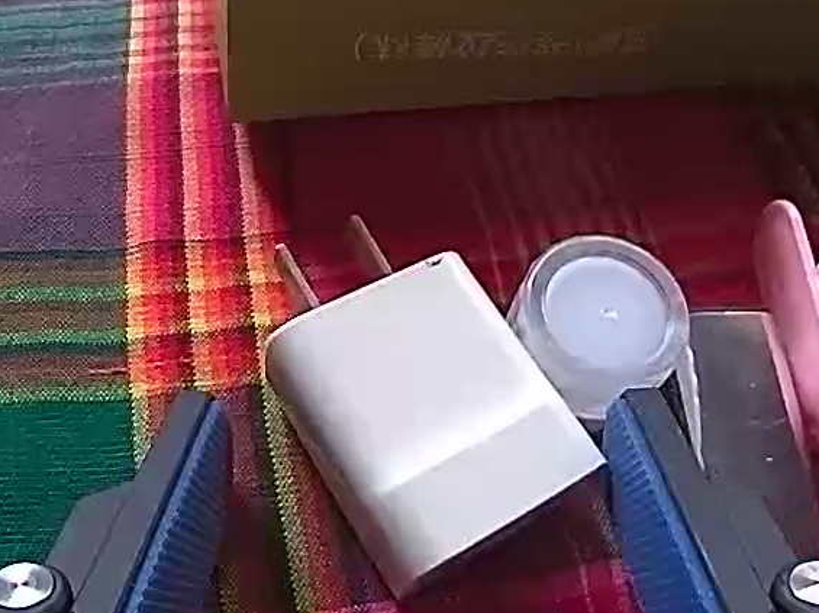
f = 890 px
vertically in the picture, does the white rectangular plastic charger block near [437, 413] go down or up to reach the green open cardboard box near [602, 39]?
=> up
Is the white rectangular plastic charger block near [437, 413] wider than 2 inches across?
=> No
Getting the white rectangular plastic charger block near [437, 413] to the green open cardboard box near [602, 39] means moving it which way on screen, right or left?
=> right
